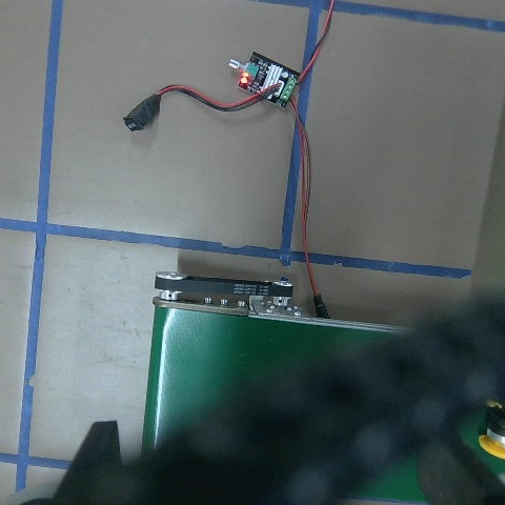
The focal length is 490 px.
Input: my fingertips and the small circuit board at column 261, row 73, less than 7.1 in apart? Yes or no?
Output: no
